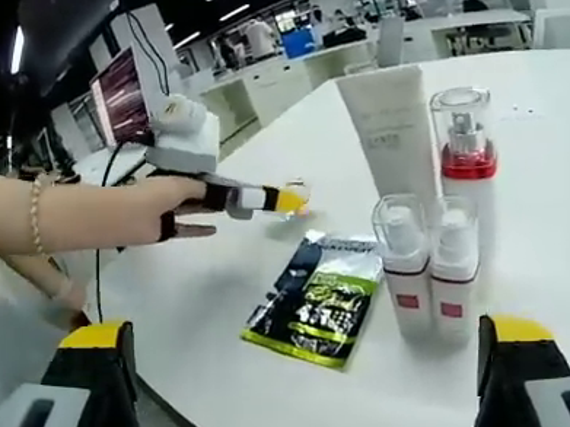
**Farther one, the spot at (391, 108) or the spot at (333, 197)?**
The spot at (333, 197), by depth.

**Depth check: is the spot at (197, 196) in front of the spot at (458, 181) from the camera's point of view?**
no

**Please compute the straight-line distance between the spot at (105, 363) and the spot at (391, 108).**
approx 0.201 metres

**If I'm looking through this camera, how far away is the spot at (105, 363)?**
0.074 metres or so.

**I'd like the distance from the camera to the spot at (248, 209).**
0.333 metres.

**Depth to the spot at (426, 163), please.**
Maybe 0.194 metres.

